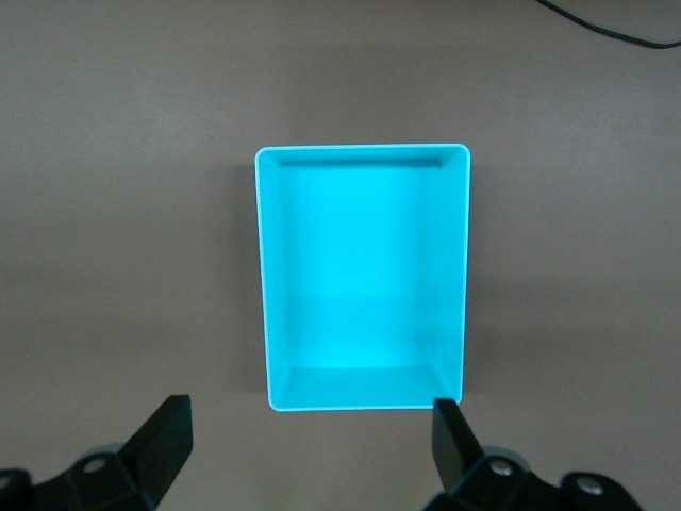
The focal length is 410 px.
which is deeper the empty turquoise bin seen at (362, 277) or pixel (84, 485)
the empty turquoise bin seen at (362, 277)

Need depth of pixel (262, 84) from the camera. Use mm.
539 millimetres

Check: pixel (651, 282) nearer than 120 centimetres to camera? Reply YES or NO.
YES

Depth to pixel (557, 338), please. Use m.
0.59 metres

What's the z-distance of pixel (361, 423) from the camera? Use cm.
62 centimetres

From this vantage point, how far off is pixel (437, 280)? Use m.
0.58 metres

